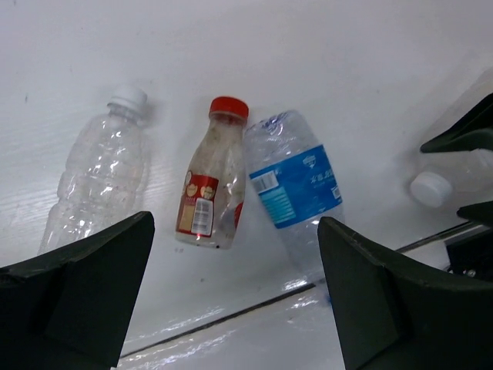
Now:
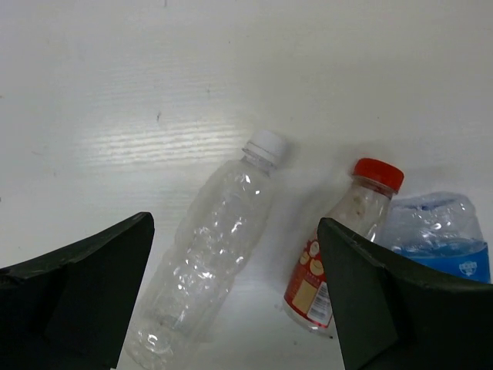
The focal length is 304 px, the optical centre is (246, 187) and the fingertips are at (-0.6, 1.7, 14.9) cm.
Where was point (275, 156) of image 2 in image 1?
[134, 102]
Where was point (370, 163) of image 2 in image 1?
[221, 100]
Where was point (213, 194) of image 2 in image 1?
[89, 148]
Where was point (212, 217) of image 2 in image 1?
[93, 168]
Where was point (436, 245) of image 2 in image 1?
[283, 150]
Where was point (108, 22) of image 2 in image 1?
out of view
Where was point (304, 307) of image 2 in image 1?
[188, 226]
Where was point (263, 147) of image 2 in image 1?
[123, 96]
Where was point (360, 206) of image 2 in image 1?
[216, 133]
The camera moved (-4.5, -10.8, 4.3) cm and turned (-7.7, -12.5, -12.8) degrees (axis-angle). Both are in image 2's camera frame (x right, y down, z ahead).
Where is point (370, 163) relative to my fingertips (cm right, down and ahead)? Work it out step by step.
Match in image 1: (221, 100)
Lens distortion: small
With the camera's turn undone = (221, 100) rotated by (7.7, 12.5, 12.8) degrees = (314, 56)
Parallax in y = 56 - 163 = -107 px
Pixels from centre = 56 - 187 = -131 px
Depth = (focal length · move down - pixels from centre · move ahead) / parallax = (304 · (-10.8) - (-131) · 4.3) / (-107) = (-3283.2 - (-563.3)) / (-107) = -2719.9 / (-107) = 25.4 cm
Right of the camera = (x - centre x) · depth / focal length = (370 - 246) · 25.4 / 304 = 10.4 cm
Down from the camera = (y - centre y) · depth / focal length = (163 - 187) · 25.4 / 304 = -2.0 cm
From the fingertips = (right, down, depth) - fingertips = (10.4, -2.0, 25.4) - (-0.6, 1.7, 14.9) = (11.0, -3.7, 10.5) cm
Would closing now pinch that exact spot? no
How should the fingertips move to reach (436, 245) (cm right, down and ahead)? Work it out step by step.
Match in image 1: (283, 150)
Lens distortion: small
With the camera's turn undone = (283, 150) rotated by (7.7, 12.5, 12.8) degrees = (368, 122)
Parallax in y = 122 - 245 = -123 px
Pixels from centre = 122 - 187 = -65 px
Depth = (focal length · move down - pixels from centre · move ahead) / parallax = (304 · (-10.8) - (-65) · 4.3) / (-123) = (-3283.2 - (-279.5)) / (-123) = -3003.7 / (-123) = 24.4 cm
Right of the camera ≈ 15.5 cm
Down from the camera ≈ 4.7 cm
From the fingertips = (right, down, depth) - fingertips = (15.5, 4.7, 24.4) - (-0.6, 1.7, 14.9) = (16.1, 3.0, 9.5) cm
Would closing now pinch that exact spot? no
